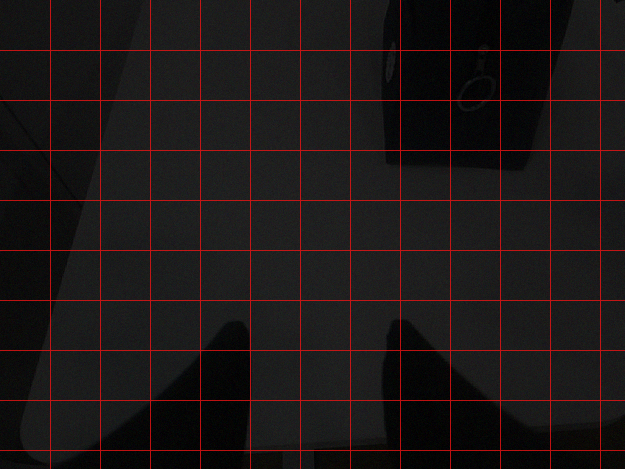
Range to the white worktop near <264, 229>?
~44.1 cm

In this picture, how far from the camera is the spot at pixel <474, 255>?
~40.4 cm

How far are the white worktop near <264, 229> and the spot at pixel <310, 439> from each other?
~17.7 cm

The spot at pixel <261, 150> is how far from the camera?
~49.7 cm

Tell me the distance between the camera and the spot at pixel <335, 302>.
~39.3 cm

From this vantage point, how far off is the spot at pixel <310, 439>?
~33.7 cm

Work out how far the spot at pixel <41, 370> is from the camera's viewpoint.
~38.3 cm

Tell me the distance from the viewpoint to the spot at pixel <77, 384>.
~37.4 cm

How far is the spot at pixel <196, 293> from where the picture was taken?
~40.9 cm

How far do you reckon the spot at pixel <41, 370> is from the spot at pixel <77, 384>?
~3.4 cm

